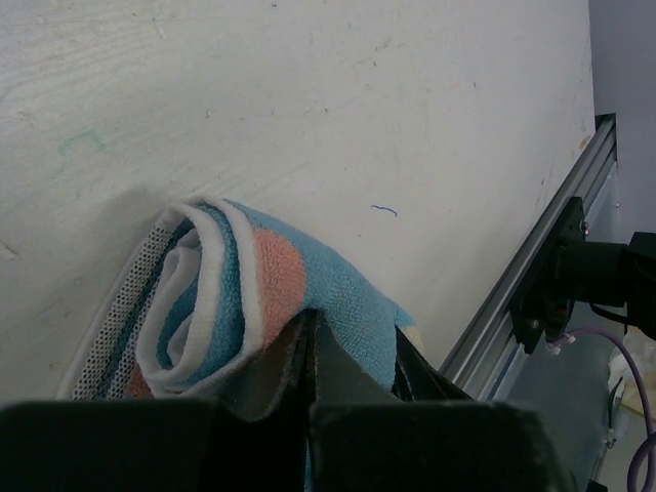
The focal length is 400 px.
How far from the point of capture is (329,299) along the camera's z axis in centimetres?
13.9

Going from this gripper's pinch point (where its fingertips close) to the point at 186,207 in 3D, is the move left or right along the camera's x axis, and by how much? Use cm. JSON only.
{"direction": "left", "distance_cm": 4.0}

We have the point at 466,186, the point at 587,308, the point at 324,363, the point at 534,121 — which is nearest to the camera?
the point at 324,363

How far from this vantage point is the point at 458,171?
0.282 m

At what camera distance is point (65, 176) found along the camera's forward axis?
0.119 metres

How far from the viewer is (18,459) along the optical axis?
0.099ft

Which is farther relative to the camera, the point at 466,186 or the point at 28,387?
the point at 466,186

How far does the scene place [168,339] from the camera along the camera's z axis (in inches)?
4.90

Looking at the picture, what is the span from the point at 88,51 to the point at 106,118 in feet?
0.064

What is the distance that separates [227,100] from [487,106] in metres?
0.225

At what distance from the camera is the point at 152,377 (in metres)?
0.118

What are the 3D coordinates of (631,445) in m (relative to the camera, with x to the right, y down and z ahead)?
(0.547, 0.361, 0.728)

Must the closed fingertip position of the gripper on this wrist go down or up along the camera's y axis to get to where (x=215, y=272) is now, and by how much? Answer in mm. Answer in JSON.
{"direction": "up", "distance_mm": 18}

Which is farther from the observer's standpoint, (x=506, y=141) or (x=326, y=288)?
(x=506, y=141)

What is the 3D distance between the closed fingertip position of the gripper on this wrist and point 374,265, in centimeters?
8.5

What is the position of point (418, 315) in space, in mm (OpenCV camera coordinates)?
(55, 43, 263)

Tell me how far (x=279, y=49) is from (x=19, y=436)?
0.554 ft

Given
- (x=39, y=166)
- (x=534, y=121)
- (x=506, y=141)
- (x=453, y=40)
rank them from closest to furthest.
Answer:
(x=39, y=166)
(x=453, y=40)
(x=506, y=141)
(x=534, y=121)

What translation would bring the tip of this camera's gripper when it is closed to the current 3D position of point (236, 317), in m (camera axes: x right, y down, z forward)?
(-0.020, -0.005, -0.035)

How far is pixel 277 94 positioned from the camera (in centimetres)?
17.0

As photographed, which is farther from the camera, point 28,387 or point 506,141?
point 506,141

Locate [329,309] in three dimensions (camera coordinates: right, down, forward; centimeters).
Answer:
(-0.2, 2.1, 14.0)

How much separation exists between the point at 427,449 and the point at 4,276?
0.128 meters

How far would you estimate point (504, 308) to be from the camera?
35.4cm

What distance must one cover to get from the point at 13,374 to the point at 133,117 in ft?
0.281

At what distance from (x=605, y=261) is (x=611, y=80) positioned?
12.46 inches

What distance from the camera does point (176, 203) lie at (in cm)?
14.4
